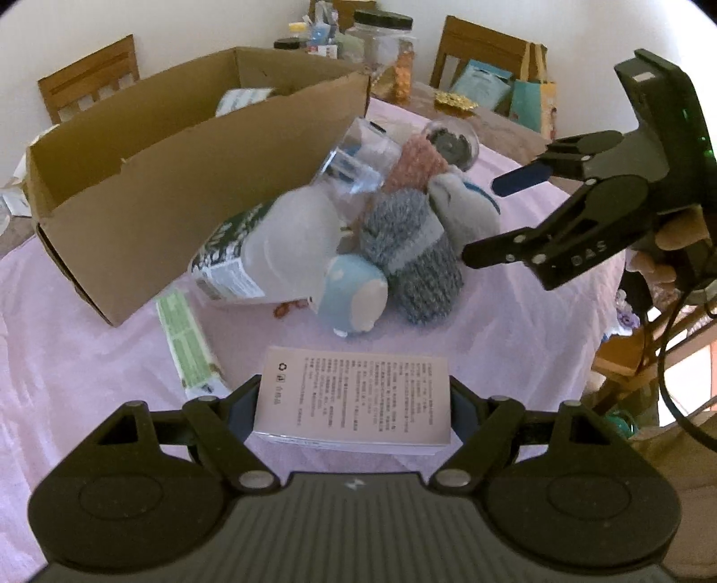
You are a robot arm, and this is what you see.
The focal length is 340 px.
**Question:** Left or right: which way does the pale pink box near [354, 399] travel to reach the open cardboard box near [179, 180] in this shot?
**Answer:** left

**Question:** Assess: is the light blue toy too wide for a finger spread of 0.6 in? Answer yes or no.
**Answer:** yes

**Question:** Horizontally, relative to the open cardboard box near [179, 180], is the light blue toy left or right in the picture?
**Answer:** right

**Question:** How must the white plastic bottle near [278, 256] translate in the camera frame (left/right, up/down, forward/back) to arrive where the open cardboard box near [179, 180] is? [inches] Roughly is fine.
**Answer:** left: 3 in, up: 2 in, forward: 0 in

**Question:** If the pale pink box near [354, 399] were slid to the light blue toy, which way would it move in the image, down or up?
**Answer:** up

